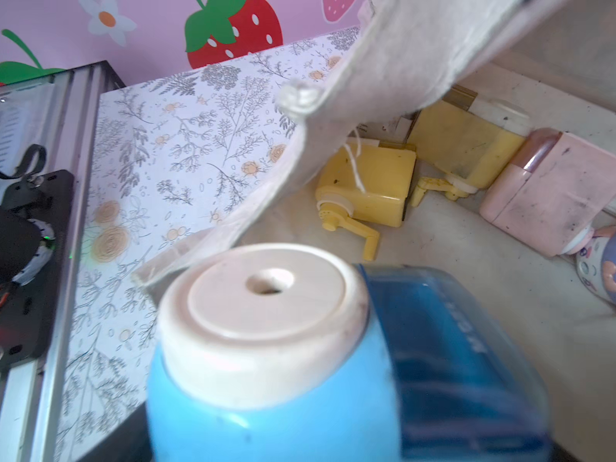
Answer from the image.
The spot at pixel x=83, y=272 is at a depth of 27 cm.
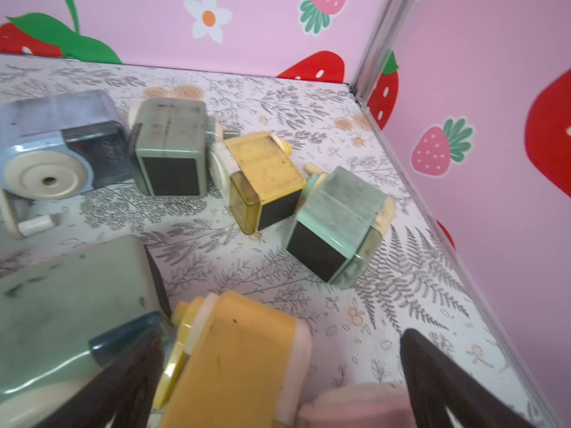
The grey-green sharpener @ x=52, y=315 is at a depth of 11 cm.
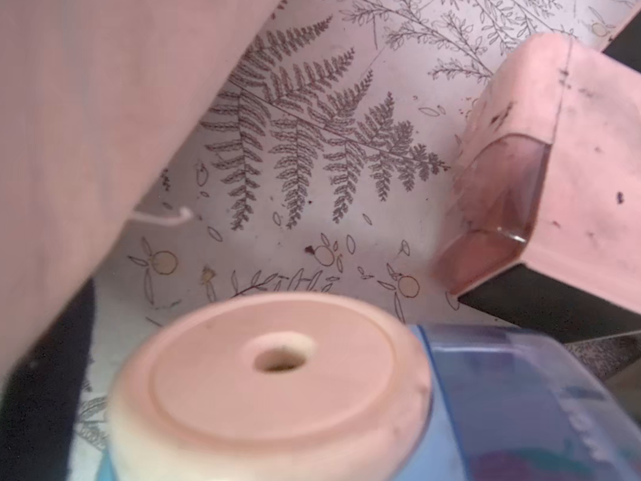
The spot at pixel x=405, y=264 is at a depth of 15 cm.
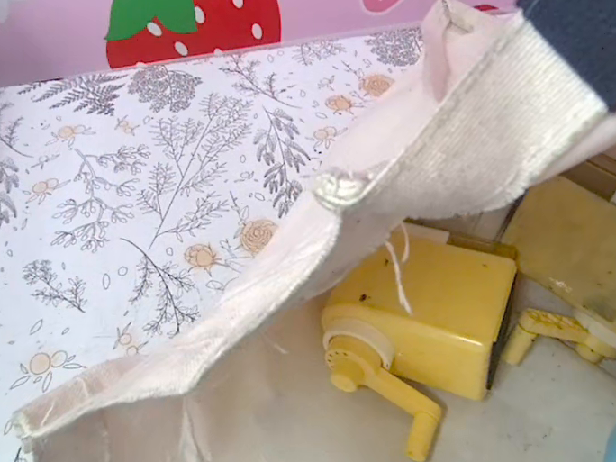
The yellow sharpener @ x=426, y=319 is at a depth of 28 cm.
